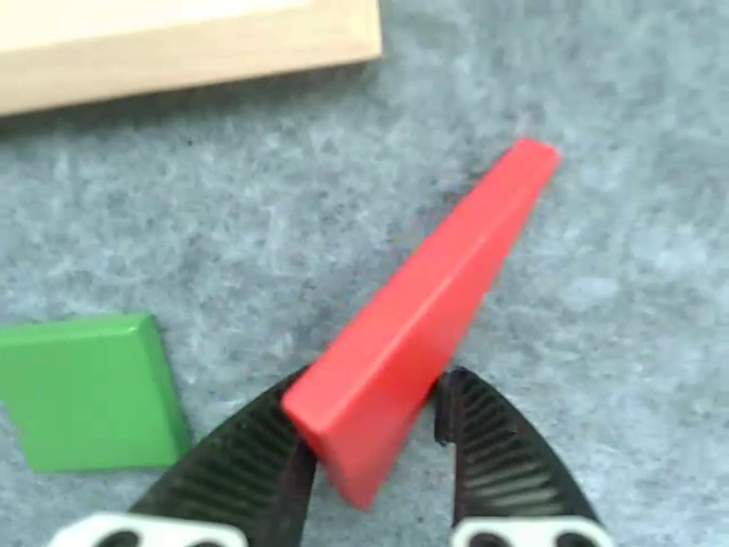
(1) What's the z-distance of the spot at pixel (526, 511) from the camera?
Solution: approx. 3 inches
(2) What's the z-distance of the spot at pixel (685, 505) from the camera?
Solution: approx. 5 inches
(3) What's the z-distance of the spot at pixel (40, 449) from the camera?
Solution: approx. 5 inches
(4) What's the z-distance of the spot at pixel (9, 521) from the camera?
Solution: approx. 5 inches
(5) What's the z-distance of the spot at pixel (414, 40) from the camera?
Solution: approx. 4 inches
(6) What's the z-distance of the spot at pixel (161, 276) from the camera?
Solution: approx. 4 inches
